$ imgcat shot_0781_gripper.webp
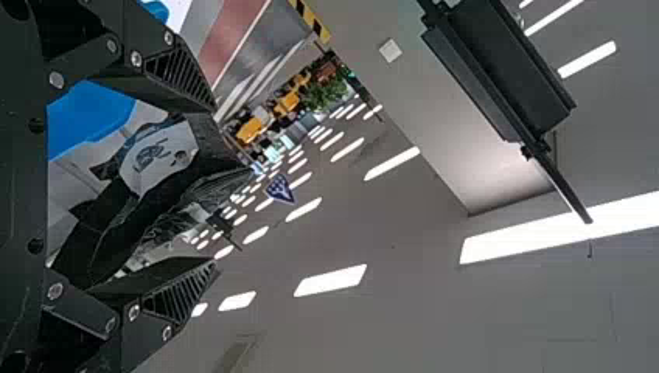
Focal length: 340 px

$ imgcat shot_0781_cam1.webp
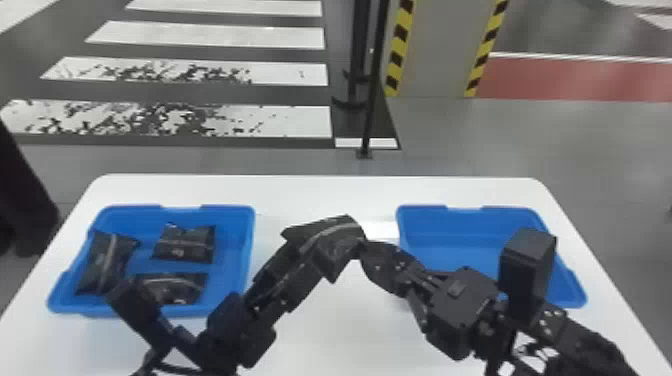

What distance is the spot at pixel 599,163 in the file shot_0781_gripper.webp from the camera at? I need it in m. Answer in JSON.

{"answer_m": 2.34}

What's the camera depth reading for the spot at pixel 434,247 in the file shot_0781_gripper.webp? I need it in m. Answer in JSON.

{"answer_m": 2.93}

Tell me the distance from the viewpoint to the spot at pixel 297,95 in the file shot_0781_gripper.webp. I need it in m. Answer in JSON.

{"answer_m": 11.44}

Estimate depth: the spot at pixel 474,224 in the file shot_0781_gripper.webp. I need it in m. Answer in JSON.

{"answer_m": 2.80}

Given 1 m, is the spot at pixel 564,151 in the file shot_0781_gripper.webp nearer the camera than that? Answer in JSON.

{"answer": false}

